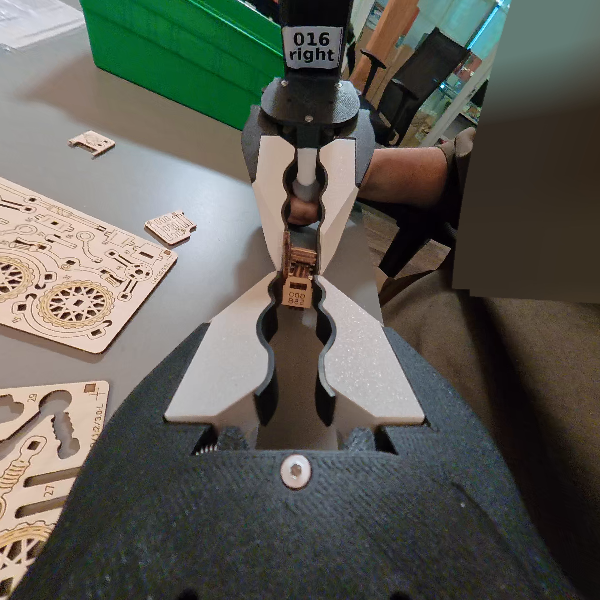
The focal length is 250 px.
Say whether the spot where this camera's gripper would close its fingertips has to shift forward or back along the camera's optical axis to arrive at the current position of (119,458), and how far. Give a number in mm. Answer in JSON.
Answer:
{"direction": "back", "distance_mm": 97}

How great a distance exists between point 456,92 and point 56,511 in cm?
517.2

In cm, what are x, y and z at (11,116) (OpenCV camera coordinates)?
(-23.6, -15.0, 20.6)

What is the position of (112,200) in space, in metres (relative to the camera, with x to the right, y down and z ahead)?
(-0.150, -0.080, 0.202)

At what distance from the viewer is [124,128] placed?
0.851 ft

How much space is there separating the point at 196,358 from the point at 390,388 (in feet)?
0.196

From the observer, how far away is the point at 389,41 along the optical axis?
6.517 feet

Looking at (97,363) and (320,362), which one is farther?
(97,363)

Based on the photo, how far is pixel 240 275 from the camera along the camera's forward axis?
0.706 feet

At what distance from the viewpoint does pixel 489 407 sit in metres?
0.189

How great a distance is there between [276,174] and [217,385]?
0.470 ft

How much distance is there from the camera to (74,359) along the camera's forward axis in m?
0.133

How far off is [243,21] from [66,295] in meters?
0.523

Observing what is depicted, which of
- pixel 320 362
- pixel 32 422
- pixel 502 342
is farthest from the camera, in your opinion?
pixel 502 342

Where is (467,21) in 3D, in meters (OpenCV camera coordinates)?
(2.430, -4.046, 3.656)

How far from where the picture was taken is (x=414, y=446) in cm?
5.8

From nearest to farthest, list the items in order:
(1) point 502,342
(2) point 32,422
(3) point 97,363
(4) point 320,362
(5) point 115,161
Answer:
(4) point 320,362 < (2) point 32,422 < (3) point 97,363 < (1) point 502,342 < (5) point 115,161

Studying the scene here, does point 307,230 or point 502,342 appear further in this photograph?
point 307,230

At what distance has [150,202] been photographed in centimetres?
21.9

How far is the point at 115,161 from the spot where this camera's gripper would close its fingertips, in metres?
0.215

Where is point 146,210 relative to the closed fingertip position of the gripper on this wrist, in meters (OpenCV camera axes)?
(-0.129, -0.060, 0.059)

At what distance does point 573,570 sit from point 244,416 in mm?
192

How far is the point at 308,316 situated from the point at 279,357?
0.165 ft

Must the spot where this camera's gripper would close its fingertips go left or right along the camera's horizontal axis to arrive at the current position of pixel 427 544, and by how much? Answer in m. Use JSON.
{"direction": "right", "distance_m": 0.021}

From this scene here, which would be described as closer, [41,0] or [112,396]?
[112,396]

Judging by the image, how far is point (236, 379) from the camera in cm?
7.3

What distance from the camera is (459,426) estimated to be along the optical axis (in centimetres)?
6.2
